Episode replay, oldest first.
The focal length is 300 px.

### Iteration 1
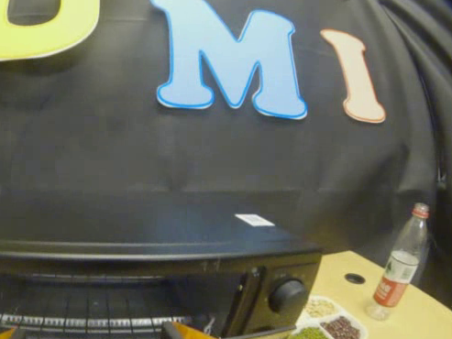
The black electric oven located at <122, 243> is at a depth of 20 centimeters.
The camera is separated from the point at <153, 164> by 54 centimeters.
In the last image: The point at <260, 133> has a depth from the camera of 63 centimeters.

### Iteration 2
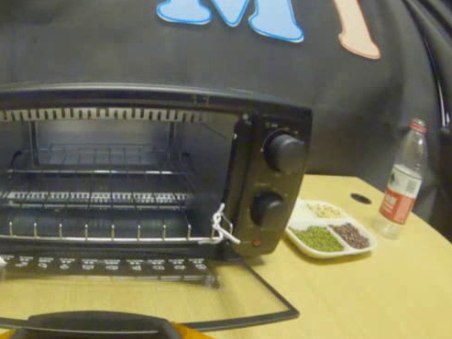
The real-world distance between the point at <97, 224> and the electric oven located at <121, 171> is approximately 14 centimeters.
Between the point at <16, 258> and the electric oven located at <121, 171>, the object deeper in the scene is the electric oven located at <121, 171>.
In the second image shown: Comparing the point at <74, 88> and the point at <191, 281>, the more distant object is the point at <191, 281>.
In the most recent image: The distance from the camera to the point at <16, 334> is 9 centimeters.

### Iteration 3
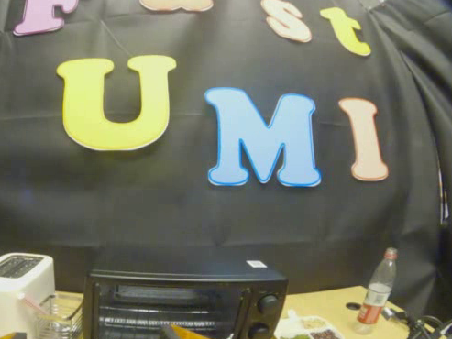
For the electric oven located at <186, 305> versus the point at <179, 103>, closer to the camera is the electric oven located at <186, 305>.
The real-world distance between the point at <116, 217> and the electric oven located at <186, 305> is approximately 33 centimeters.
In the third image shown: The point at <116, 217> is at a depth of 74 centimeters.
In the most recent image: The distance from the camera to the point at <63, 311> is 46 centimeters.
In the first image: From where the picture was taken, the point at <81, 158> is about 47 centimeters away.
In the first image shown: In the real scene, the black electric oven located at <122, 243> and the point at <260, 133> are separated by 48 centimeters, point to point.
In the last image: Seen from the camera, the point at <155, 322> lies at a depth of 52 centimeters.
